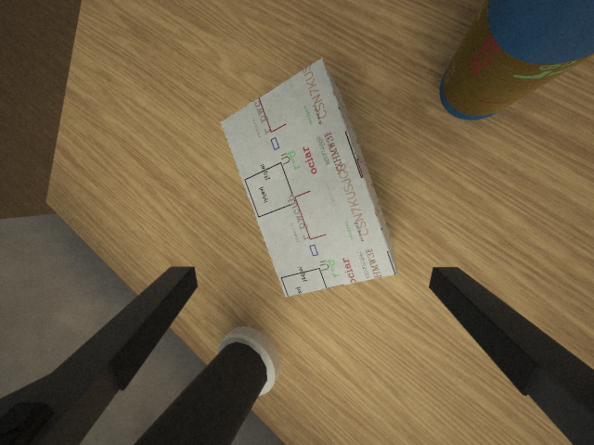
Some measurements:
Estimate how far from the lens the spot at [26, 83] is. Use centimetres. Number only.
170.7
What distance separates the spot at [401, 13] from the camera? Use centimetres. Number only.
19.6
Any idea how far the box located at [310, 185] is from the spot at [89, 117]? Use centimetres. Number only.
40.7
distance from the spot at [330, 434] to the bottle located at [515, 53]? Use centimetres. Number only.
40.2
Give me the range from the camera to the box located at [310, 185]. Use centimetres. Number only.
16.4
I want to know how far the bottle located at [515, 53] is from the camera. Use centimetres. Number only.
10.1
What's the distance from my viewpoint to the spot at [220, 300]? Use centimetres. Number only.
32.4
